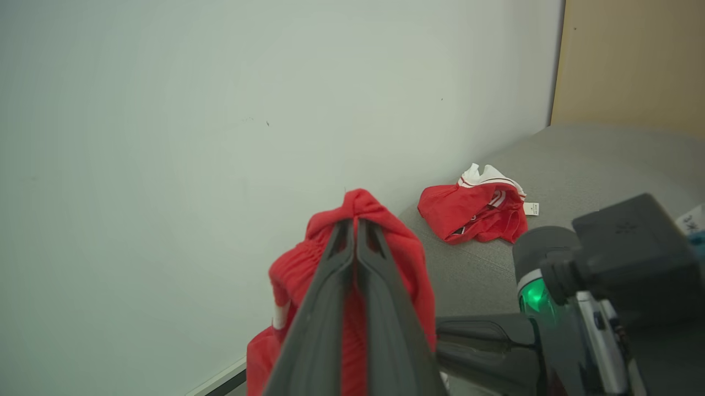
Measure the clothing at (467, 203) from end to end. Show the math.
Real size ≈ 19.7 cm
Endpoints: (418, 204), (522, 202)
Size in the image = √((522 − 418)² + (204 − 202)²) = 104 px
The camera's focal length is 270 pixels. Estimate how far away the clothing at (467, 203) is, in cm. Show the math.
Distance from the camera = focal length × real size ÷ size in the image = 270 × 19.7 ÷ 104 = 51.1 cm
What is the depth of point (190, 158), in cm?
46.1
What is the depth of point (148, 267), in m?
0.463
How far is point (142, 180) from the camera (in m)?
0.427
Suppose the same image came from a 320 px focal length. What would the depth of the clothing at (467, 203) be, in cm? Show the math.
Distance from the camera = focal length × real size ÷ size in the image = 320 × 19.7 ÷ 104 = 60.6 cm
